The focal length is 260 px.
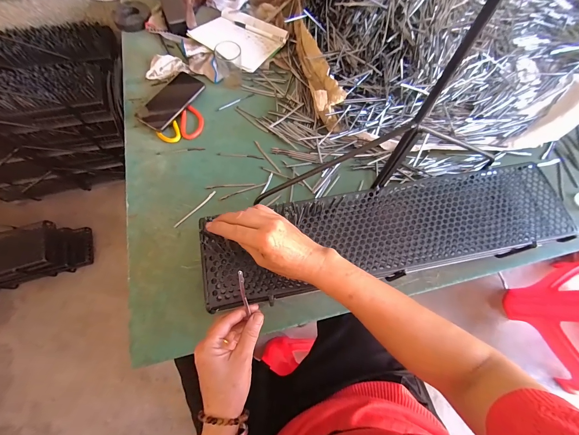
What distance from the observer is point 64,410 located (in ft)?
2.980

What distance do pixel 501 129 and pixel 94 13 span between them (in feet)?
4.189

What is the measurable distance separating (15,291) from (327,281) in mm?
1364

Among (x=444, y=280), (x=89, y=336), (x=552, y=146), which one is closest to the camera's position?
(x=444, y=280)

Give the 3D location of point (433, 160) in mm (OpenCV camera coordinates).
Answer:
(321, -128, 574)

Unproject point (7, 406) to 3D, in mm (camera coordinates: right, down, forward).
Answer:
(-1019, 681, 928)

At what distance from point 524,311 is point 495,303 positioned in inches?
3.55

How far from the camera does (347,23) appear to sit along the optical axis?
0.584 metres

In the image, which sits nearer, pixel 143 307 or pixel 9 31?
pixel 143 307

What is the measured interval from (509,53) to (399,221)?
24.97 inches

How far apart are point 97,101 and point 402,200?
936 millimetres

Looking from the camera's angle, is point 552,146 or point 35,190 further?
point 35,190

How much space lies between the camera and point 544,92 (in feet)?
2.140

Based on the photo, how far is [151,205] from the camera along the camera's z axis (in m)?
0.511

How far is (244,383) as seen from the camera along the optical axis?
0.293 metres

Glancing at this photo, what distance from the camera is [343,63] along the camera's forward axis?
1.863 feet

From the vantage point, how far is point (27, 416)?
892 millimetres

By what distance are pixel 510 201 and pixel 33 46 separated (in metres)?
1.335

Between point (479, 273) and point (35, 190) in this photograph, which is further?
point (35, 190)

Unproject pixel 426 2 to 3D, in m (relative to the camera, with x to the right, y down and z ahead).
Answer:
(0.303, -0.473, 0.566)

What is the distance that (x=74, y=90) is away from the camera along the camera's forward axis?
0.753m

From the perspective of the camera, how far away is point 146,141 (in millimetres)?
568

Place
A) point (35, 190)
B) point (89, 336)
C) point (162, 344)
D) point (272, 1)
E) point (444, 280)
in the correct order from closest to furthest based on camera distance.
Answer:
point (162, 344) → point (444, 280) → point (272, 1) → point (89, 336) → point (35, 190)
